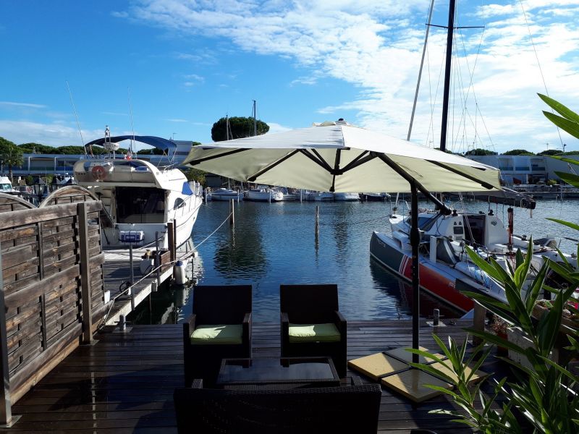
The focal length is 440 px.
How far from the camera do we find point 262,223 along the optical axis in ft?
99.0

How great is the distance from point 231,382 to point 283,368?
487 millimetres

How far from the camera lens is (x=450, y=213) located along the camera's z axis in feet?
12.3

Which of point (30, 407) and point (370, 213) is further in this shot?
point (370, 213)

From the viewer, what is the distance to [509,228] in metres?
11.7

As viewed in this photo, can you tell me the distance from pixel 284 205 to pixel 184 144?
39.3 ft

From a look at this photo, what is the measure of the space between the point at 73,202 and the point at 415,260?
12.2 feet

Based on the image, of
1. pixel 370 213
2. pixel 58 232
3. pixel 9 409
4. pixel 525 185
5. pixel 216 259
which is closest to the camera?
pixel 9 409

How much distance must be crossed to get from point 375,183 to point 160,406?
3503mm

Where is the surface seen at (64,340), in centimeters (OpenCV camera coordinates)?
(-229, 125, 443)

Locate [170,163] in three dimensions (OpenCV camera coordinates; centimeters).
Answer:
(-532, -238, 1952)

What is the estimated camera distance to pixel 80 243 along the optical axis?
4797 mm

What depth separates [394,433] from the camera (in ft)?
10.4

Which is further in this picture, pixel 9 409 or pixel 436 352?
pixel 436 352

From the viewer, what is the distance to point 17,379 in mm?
3525

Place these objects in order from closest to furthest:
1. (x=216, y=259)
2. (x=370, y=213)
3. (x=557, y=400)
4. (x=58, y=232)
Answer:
(x=557, y=400) → (x=58, y=232) → (x=216, y=259) → (x=370, y=213)

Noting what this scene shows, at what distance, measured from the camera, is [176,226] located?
14.8 metres

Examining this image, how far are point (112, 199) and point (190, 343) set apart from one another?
13.9 meters

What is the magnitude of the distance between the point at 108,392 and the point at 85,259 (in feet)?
5.26

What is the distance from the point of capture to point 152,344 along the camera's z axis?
504cm

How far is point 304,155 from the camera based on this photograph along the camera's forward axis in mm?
4734

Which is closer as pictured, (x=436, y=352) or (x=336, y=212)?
(x=436, y=352)

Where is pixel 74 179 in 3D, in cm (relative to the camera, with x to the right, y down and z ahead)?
(-758, -132, 1543)
